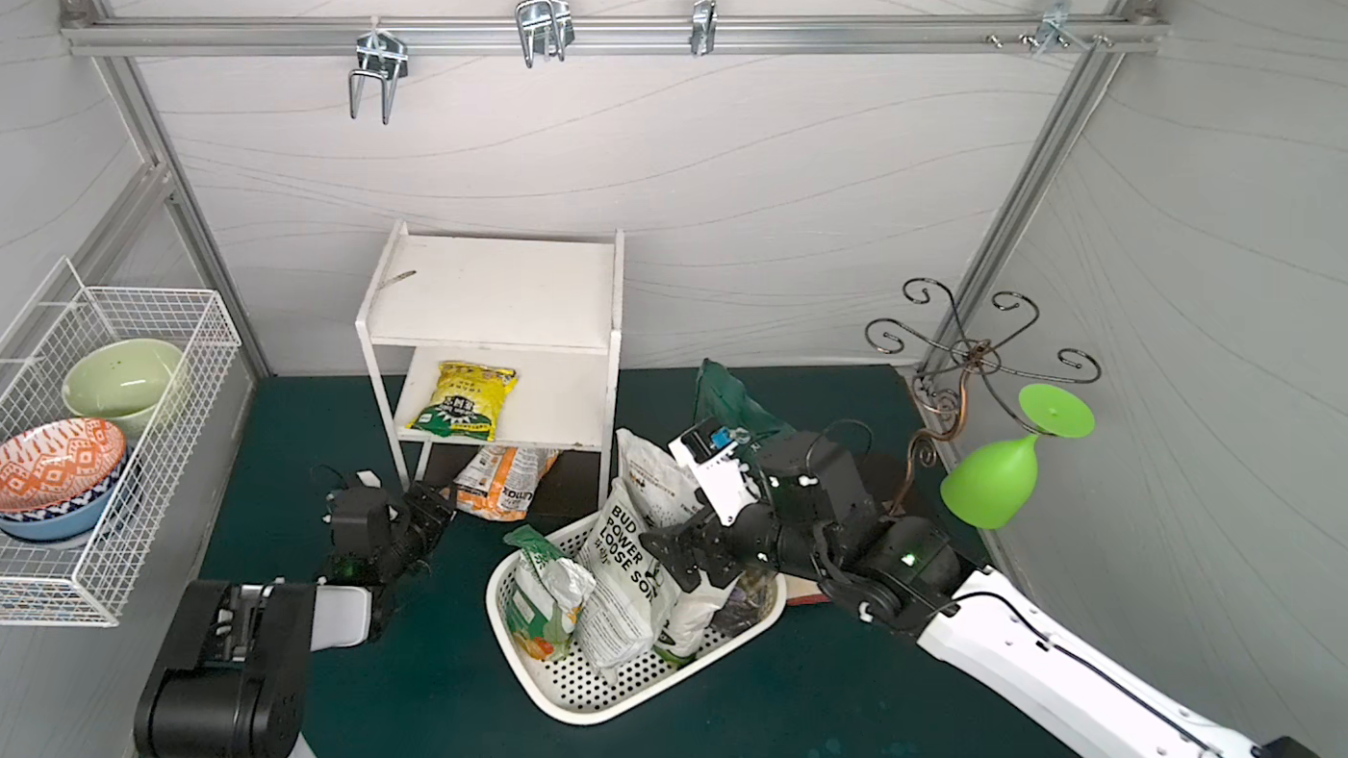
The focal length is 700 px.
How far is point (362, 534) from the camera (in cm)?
74.5
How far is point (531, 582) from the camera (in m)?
0.847
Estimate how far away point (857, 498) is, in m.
0.544
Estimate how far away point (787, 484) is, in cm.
54.4
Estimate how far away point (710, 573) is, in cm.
64.1
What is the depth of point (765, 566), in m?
0.614
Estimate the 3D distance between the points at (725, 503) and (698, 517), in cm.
3.1
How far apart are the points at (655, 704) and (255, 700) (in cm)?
49.1
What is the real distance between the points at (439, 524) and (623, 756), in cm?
34.7
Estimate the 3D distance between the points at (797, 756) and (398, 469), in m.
0.622
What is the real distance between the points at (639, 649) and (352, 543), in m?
0.352
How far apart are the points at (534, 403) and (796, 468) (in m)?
0.478
